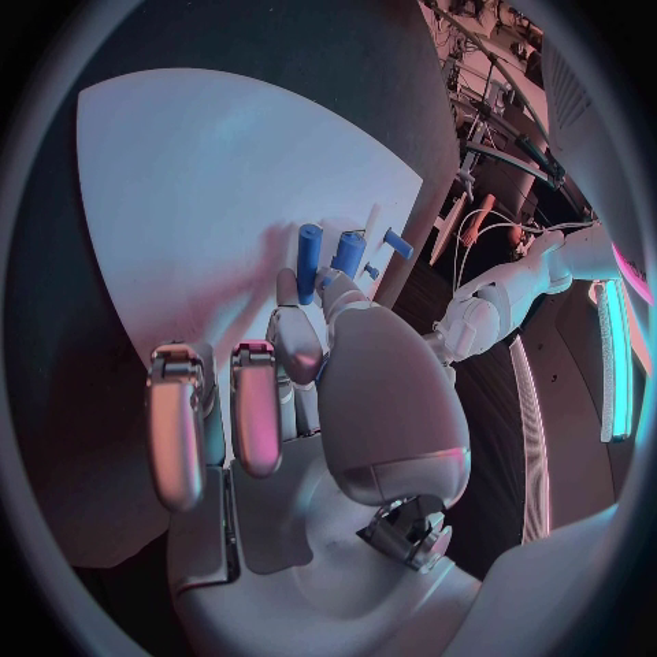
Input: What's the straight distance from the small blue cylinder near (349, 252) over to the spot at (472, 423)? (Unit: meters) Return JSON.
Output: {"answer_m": 1.494}
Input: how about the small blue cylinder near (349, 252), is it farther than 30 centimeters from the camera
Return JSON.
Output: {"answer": false}
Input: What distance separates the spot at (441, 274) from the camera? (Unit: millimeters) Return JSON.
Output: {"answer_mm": 2170}
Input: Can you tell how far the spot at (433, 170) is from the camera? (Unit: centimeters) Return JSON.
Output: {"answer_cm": 28.1}
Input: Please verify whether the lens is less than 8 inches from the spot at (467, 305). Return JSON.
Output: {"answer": false}
